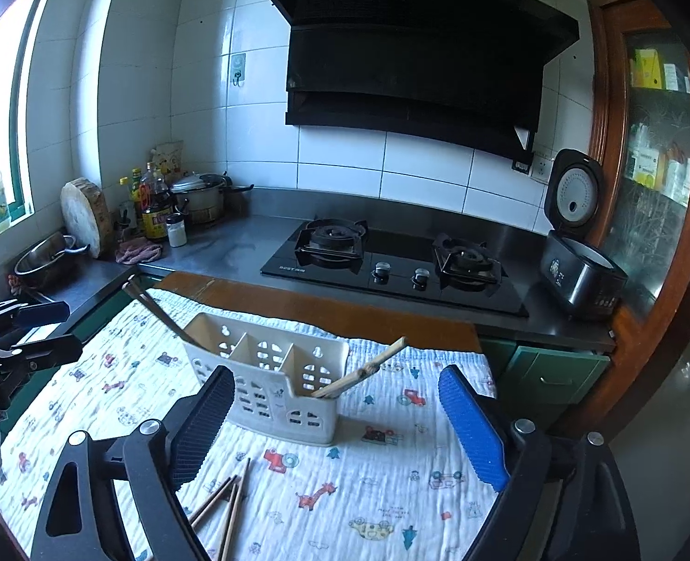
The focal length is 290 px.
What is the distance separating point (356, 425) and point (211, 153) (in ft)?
3.887

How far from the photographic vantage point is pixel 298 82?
79.3cm

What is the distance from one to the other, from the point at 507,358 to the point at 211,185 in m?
1.114

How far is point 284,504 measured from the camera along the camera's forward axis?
0.245m

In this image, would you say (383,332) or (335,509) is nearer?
(335,509)

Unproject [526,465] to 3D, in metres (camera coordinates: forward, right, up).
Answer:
(0.053, 0.050, -0.049)

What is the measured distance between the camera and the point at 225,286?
0.642m

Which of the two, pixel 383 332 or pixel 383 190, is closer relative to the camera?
pixel 383 332

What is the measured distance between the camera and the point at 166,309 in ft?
1.758

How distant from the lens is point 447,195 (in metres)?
0.989

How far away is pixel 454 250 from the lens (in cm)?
83.7

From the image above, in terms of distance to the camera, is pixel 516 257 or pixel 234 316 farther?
pixel 516 257

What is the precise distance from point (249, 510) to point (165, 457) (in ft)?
0.917

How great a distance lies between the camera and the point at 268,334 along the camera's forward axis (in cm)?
32.1

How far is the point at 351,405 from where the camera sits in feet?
1.276

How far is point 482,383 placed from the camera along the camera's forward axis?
17.05 inches

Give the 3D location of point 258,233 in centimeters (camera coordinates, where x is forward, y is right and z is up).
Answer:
(96.6, -30.2, 16.6)

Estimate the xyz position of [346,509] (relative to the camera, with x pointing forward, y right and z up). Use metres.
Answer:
(0.248, 0.005, -0.259)

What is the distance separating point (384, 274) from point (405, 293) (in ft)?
0.278

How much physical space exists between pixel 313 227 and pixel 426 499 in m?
0.805

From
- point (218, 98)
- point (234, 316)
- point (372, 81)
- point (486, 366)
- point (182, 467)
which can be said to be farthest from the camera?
point (218, 98)

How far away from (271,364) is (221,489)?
0.575 feet

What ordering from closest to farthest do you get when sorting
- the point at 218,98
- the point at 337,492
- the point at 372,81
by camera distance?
the point at 337,492, the point at 372,81, the point at 218,98
